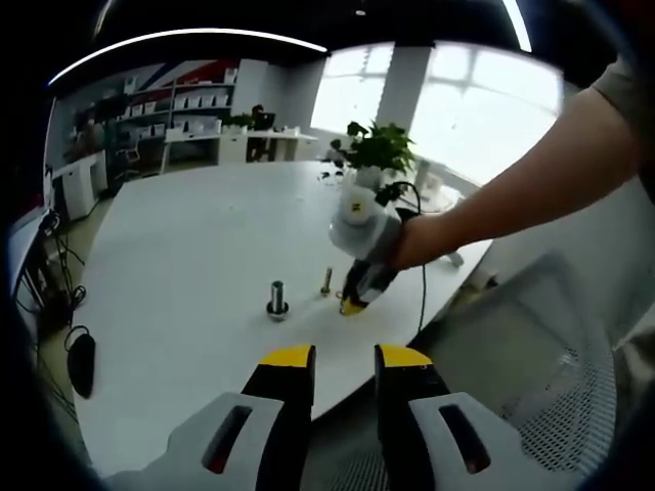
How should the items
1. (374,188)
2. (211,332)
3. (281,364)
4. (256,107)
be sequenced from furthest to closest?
(256,107), (374,188), (211,332), (281,364)

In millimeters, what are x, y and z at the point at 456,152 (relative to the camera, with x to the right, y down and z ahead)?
(1419, -1202, 2220)

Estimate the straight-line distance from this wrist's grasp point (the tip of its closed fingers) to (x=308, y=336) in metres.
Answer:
0.211

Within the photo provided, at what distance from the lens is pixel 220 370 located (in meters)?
0.224

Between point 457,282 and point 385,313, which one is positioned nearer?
point 385,313

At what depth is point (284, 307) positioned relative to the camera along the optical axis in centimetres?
32.5

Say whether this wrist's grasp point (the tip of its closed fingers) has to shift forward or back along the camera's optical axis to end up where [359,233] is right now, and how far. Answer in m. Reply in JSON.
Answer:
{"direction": "forward", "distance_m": 0.109}

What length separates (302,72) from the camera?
3.733 meters

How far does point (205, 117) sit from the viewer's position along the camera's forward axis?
3586 mm

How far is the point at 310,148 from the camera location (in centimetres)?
330.9

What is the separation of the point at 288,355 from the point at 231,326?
250 mm

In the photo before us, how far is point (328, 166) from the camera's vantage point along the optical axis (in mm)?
1356

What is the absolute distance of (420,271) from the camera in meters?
0.532

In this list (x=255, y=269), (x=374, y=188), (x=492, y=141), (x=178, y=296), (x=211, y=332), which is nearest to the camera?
(x=211, y=332)

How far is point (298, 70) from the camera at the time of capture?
12.416 feet

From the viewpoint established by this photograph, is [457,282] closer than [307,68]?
Yes

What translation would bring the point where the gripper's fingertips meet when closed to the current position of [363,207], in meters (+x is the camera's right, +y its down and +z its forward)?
(0.025, -0.095, 0.094)

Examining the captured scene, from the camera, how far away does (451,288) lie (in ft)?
1.626

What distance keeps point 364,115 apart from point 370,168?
2778mm

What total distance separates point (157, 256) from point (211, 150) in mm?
4870

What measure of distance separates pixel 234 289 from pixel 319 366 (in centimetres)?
20.1

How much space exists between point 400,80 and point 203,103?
4.279 meters

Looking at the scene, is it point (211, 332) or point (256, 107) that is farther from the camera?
point (256, 107)

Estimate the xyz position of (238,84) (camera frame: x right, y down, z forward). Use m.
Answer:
(-2.439, -3.924, 3.576)

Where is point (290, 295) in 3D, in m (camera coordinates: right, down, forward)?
(-0.093, 0.080, 0.375)

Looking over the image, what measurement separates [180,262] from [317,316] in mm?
311

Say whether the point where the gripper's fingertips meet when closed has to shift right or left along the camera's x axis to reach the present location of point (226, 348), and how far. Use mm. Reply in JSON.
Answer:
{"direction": "left", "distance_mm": 162}
